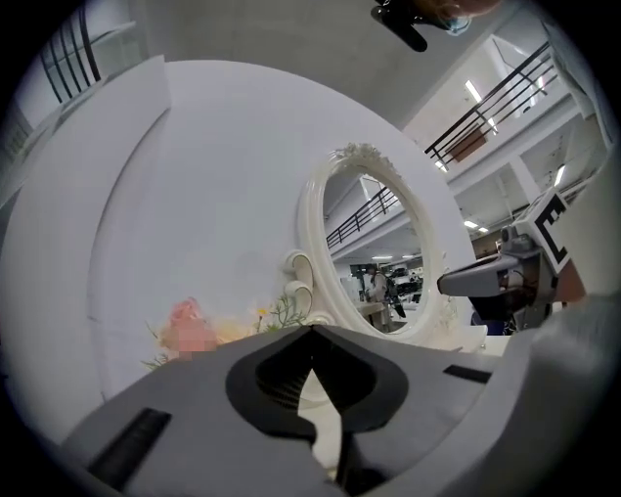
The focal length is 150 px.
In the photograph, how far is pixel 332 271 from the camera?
0.997 feet

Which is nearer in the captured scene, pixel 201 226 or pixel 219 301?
pixel 219 301

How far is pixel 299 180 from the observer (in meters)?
0.405

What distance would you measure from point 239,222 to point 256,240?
0.060 m

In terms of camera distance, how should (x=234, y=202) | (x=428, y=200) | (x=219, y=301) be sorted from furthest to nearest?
1. (x=428, y=200)
2. (x=234, y=202)
3. (x=219, y=301)

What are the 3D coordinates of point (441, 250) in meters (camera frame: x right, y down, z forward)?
(0.528, 0.009, 0.480)

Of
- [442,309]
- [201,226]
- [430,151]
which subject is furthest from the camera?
[430,151]

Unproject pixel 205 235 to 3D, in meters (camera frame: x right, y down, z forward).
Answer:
(-0.231, -0.029, 0.286)

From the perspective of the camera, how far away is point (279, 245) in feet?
1.091

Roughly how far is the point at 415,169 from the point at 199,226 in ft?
3.565

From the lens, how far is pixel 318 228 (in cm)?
32.6

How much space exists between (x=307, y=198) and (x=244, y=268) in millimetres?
220

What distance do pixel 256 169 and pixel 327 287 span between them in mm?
362

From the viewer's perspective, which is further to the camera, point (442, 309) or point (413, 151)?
point (413, 151)

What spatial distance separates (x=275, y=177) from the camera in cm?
38.4

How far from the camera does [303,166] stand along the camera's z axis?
0.427 meters

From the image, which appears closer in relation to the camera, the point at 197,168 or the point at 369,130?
the point at 197,168

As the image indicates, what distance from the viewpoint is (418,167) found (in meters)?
0.767

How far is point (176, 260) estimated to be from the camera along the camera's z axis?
24.9 centimetres

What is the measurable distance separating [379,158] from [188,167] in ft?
2.147

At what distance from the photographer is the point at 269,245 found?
1.067ft

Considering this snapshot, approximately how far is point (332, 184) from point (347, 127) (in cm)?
49.0

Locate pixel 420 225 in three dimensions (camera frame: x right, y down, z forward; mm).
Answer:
(455, -96, 529)
